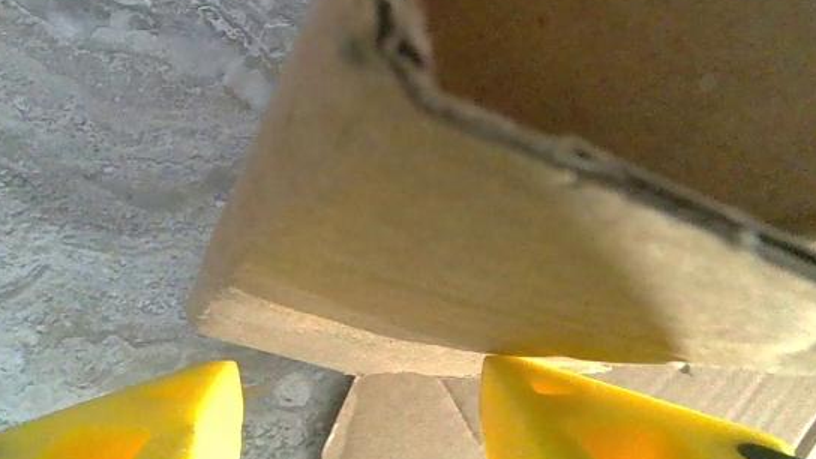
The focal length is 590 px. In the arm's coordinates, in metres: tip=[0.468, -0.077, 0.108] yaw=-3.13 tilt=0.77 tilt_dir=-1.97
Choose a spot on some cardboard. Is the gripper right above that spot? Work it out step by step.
Cardboard: at (423, 221)
Where the gripper would land: (248, 357)
Offset right in the picture: about -0.011 m (measured in the arm's xy plane; from this camera angle, the point appears right of the landing spot)
Offset up in the picture: about 0.019 m
Picture right, in the arm's axes = (cos(yaw), sin(yaw)) = (cos(-3.13), sin(-3.13)) = (-1.000, -0.012)
Picture up, in the arm's axes = (-sin(yaw), cos(yaw)) = (0.012, -1.000)
Move = offset right * picture right + offset up * picture up = -0.011 * (-1.000, -0.012) + 0.019 * (0.012, -1.000) = (0.011, -0.019) m
New position = tip + move = (0.468, -0.077) + (0.011, -0.019) = (0.479, -0.096) m
Distance to move = sqrt(0.011^2 + (-0.019)^2) = 0.022 m
Lined up (within 0.02 m)? 0.022 >= 0.02, so no
